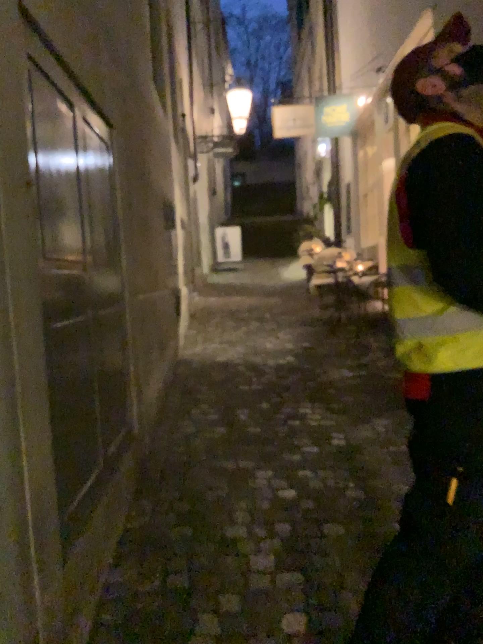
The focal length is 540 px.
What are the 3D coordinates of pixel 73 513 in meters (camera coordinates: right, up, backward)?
(-0.58, -0.69, -1.88)

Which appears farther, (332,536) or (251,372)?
(251,372)

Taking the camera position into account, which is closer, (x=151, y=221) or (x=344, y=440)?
(x=344, y=440)

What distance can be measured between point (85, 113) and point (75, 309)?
2.89 ft

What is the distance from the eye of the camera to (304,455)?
2.98 meters

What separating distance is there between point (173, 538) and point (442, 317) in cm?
150

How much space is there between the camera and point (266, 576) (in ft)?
6.44

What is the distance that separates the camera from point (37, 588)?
134cm

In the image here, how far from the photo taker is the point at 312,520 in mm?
2311

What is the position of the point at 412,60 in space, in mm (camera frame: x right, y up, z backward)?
(439, 649, -1380)

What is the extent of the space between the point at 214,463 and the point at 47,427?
157cm

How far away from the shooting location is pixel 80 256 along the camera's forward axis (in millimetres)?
1998

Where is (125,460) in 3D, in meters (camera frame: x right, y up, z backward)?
(-0.56, -0.71, -2.63)

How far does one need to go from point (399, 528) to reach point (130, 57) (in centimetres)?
324

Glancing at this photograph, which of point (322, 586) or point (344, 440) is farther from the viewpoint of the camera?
point (344, 440)

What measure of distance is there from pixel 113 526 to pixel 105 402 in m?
0.51

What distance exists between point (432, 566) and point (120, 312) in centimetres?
182

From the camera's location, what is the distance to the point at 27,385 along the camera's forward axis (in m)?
1.34

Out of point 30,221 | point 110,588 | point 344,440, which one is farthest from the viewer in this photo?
point 344,440

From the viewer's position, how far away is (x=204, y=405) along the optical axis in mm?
3783

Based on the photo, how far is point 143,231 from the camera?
351cm

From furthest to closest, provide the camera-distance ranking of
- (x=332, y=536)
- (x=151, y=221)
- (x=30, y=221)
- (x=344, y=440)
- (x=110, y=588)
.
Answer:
1. (x=151, y=221)
2. (x=344, y=440)
3. (x=332, y=536)
4. (x=110, y=588)
5. (x=30, y=221)

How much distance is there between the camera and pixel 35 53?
1604 mm
